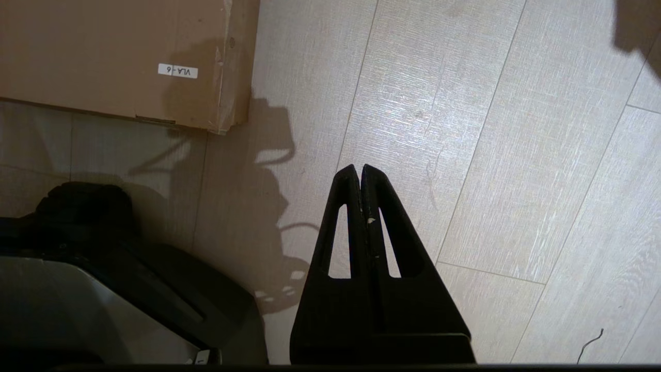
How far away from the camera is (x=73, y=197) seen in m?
0.439

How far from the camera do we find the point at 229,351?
38.2 centimetres

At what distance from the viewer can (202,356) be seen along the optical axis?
0.341 meters

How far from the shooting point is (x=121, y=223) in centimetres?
49.0

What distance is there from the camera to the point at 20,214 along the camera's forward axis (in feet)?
1.791

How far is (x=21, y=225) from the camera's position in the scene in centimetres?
33.4
